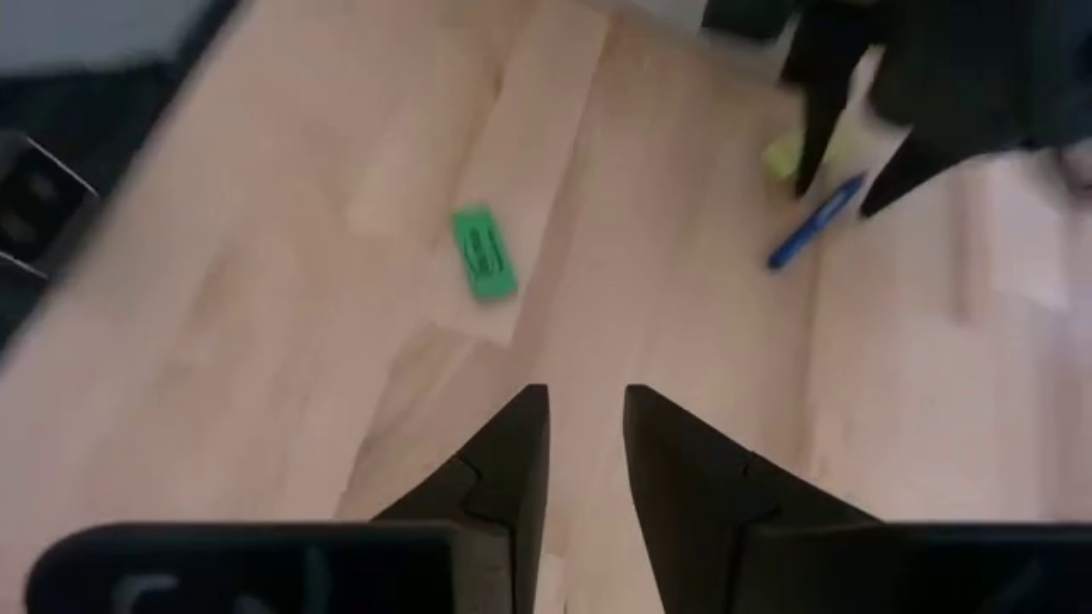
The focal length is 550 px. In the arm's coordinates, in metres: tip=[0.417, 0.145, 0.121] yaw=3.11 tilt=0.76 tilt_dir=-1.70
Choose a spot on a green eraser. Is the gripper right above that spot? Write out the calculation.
Green eraser: pixel (487, 263)
Going straight down, the gripper lands at: (539, 478)
Offset right in the picture ~ -0.025 m
Offset up in the picture ~ 0.096 m
Picture right, in the arm's axes = (cos(yaw), sin(yaw)) = (cos(3.11), sin(3.11)) = (-1.000, 0.032)
Picture up, in the arm's axes = (-sin(yaw), cos(yaw)) = (-0.032, -1.000)
Move = offset right * picture right + offset up * picture up = -0.025 * (-1.000, 0.032) + 0.096 * (-0.032, -1.000) = (0.022, -0.097) m
Target = tip + move = (0.417, 0.145) + (0.022, -0.097) = (0.439, 0.048) m
Length of the move = sqrt(0.022**2 + (-0.097)**2) = 0.099 m
Lined up (within 0.02 m)? 0.099 >= 0.02, so no
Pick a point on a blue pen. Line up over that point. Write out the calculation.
Blue pen: pixel (847, 190)
Going straight down, the gripper lands at: (539, 478)
Offset right in the picture ~ 0.165 m
Offset up in the picture ~ 0.151 m
Picture right, in the arm's axes = (cos(yaw), sin(yaw)) = (cos(3.11), sin(3.11)) = (-1.000, 0.032)
Picture up, in the arm's axes = (-sin(yaw), cos(yaw)) = (-0.032, -1.000)
Move = offset right * picture right + offset up * picture up = 0.165 * (-1.000, 0.032) + 0.151 * (-0.032, -1.000) = (-0.170, -0.146) m
Target = tip + move = (0.417, 0.145) + (-0.170, -0.146) = (0.247, -0.001) m
Length of the move = sqrt((-0.170)**2 + (-0.146)**2) = 0.224 m
Lined up to begin with (within 0.02 m)? 0.224 >= 0.02, so no
